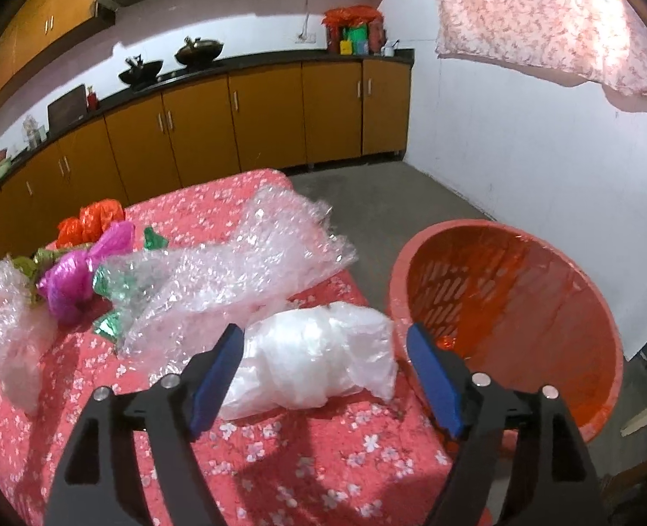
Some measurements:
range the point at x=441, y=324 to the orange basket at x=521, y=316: 0.130 m
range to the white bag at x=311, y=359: 0.120 m
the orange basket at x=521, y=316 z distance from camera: 0.299 m
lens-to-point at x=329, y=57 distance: 1.192 m
